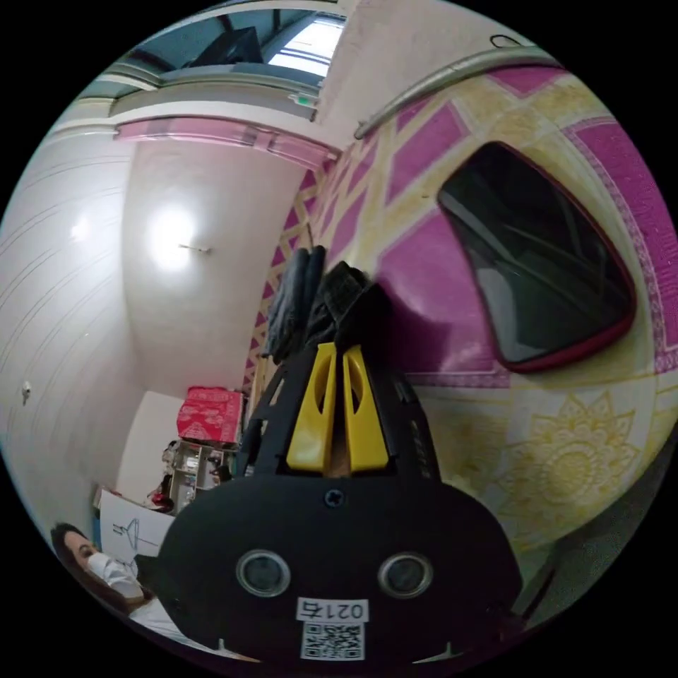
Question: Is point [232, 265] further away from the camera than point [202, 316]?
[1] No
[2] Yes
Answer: 1

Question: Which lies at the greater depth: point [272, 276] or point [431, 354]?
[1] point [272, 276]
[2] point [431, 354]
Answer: 1

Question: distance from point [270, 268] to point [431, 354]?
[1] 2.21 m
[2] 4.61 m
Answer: 1

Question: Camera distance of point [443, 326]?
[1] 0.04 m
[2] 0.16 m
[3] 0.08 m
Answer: 2

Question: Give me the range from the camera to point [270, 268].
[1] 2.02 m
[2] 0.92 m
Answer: 1

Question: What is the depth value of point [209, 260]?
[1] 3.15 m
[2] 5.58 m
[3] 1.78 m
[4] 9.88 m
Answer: 3

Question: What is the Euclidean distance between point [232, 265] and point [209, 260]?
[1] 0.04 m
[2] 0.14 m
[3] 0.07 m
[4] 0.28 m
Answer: 4

